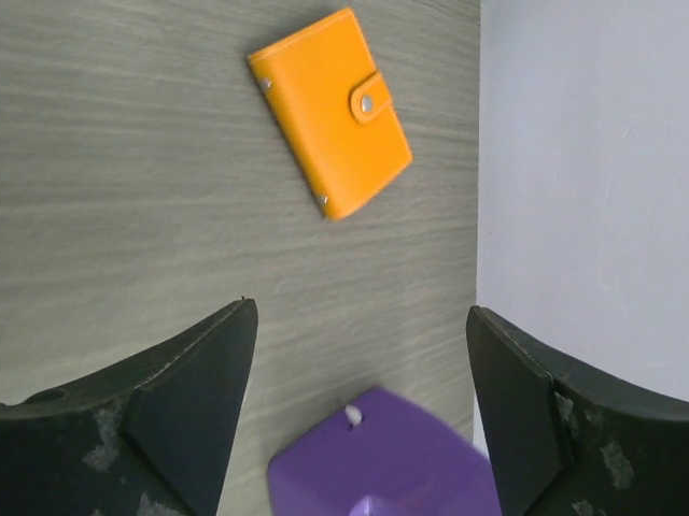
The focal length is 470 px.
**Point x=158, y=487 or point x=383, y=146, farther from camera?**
point x=383, y=146

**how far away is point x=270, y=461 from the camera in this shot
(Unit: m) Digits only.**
0.288

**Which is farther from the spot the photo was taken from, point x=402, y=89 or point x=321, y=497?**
point x=402, y=89

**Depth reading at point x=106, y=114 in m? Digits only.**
0.216

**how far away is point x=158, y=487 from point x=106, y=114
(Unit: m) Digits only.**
0.186

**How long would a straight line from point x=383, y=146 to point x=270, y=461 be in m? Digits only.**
0.212

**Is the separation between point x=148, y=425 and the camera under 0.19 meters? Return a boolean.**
true

